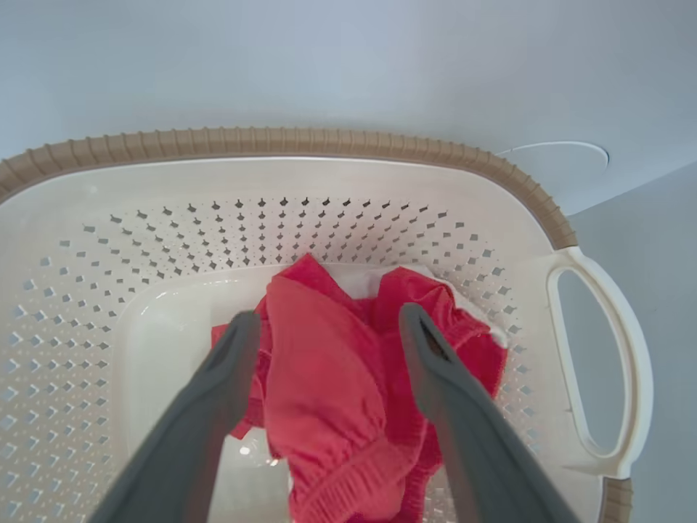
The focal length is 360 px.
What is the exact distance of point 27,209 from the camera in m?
0.13

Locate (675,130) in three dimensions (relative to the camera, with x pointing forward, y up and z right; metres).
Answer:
(0.183, 0.070, 0.175)

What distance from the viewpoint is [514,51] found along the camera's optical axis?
0.402 feet

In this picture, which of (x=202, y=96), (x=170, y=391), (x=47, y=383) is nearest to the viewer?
(x=202, y=96)

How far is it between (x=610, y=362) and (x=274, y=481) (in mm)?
314

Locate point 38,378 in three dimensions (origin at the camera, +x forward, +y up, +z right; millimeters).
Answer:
(170, -59, -157)

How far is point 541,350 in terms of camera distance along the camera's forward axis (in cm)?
18.6

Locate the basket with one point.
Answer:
[239,142]

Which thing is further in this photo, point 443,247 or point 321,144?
point 443,247

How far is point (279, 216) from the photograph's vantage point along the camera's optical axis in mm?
193

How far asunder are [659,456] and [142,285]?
1.522ft

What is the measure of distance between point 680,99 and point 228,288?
27.6 cm

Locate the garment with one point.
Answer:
(327,378)

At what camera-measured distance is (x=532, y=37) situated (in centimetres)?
11.6

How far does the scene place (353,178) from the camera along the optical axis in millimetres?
171

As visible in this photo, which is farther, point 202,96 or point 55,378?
point 55,378

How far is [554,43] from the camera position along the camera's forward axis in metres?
0.12

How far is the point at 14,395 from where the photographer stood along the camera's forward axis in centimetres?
15.5

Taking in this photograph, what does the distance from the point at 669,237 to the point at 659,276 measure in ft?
0.17
